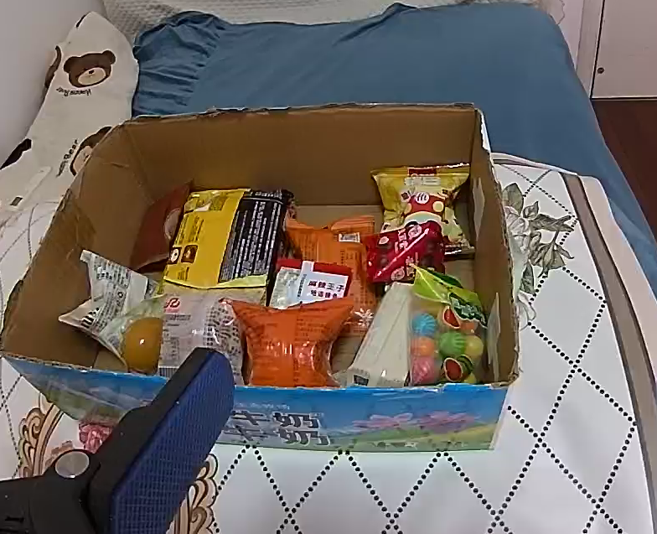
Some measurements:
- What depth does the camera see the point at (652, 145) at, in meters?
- 1.494m.
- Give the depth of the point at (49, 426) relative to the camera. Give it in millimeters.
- 392mm.
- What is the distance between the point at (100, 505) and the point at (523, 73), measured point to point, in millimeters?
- 1270mm.
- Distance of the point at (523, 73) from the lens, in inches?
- 44.3in.
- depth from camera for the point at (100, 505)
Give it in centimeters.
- 7.2cm.
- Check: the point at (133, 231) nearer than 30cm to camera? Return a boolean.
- False
